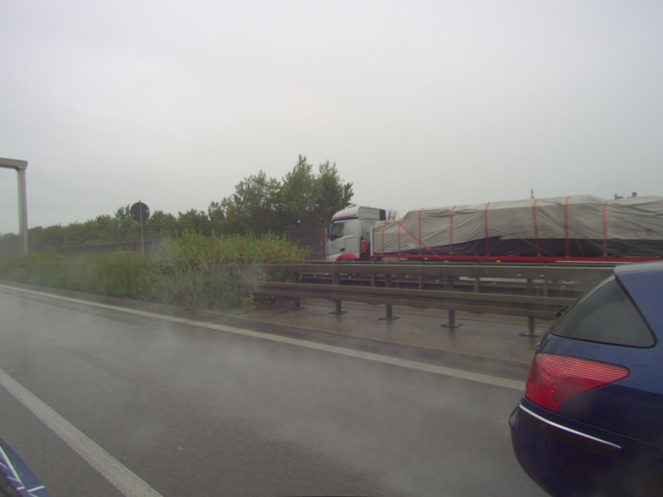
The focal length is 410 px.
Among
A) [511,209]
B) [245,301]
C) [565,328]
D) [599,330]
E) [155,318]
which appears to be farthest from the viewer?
[511,209]

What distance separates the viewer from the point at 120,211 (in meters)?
76.5

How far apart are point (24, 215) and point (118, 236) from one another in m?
51.0

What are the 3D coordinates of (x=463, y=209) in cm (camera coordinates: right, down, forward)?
(513, -148, 1617)

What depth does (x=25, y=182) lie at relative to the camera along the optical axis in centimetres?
3010

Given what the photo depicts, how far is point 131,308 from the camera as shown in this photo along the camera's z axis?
12.9 meters

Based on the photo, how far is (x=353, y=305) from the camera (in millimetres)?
8298

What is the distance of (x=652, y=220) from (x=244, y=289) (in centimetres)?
1176

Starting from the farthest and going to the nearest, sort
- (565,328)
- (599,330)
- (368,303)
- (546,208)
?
1. (546,208)
2. (368,303)
3. (599,330)
4. (565,328)

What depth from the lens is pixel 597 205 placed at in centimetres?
1290

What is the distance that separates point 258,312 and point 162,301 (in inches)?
155

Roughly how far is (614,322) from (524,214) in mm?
12863

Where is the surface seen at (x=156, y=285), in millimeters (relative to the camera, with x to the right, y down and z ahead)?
(-5294, 1099, 12496)

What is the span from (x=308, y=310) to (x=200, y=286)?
3.38m

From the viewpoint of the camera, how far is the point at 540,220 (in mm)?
13942

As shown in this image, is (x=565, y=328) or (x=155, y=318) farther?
(x=155, y=318)

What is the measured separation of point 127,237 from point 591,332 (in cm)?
8174

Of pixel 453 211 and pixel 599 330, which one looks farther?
pixel 453 211

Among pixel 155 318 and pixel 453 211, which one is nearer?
pixel 155 318

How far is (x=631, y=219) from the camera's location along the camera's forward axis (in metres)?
12.3

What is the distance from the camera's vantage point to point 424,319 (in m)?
8.68

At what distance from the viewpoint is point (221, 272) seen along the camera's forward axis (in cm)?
1160

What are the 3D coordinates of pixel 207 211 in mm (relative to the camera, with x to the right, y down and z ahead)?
(-16355, -4799, 54627)
